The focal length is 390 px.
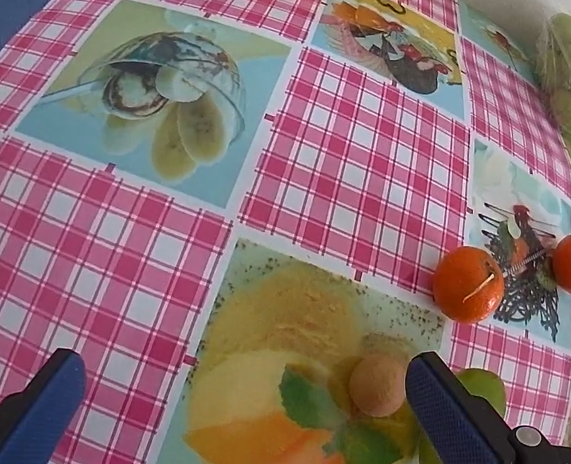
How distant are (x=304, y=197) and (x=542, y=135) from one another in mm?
242

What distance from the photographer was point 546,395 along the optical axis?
7.47 inches

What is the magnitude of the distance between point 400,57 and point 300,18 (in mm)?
74

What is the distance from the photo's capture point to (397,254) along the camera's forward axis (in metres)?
0.189

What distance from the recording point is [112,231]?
0.152m

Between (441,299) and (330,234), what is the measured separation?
0.063 m

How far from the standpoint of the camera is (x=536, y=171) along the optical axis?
0.249 meters

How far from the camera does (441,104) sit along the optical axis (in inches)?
9.37

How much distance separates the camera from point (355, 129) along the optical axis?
208 mm

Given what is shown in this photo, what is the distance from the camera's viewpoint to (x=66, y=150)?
158 millimetres

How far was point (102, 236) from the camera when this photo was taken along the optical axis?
0.151 m

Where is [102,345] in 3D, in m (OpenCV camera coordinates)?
(-0.072, 0.046, 0.137)

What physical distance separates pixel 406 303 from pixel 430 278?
0.071 feet

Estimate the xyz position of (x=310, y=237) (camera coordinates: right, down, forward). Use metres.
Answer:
(0.011, 0.003, 0.177)

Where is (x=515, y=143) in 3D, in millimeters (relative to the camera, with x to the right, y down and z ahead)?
(176, -67, 251)

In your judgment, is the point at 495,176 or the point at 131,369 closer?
the point at 131,369

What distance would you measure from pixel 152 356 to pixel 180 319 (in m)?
0.019

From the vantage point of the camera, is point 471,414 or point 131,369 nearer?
point 471,414

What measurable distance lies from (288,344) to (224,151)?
9.4 centimetres

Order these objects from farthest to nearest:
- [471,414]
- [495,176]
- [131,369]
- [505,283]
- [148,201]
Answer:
1. [495,176]
2. [505,283]
3. [148,201]
4. [131,369]
5. [471,414]

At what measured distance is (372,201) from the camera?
19.5 cm

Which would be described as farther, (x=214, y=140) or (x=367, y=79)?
(x=367, y=79)

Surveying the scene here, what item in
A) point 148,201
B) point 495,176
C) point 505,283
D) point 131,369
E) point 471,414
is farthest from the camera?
point 495,176
